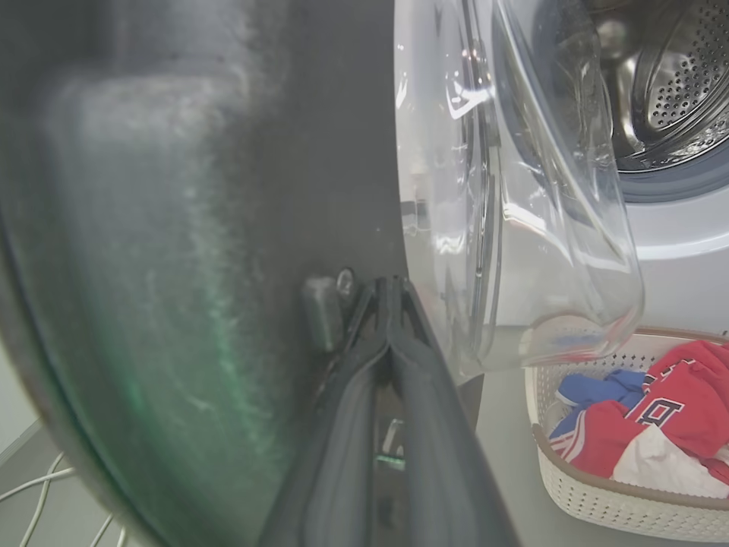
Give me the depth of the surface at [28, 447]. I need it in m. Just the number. 0.841
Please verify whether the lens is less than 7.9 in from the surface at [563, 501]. No.
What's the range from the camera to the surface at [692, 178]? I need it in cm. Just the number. 42.2
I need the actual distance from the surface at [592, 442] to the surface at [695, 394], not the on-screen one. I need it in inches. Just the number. 5.4
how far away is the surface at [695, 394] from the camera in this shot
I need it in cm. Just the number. 40.3
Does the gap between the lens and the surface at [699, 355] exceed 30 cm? Yes.
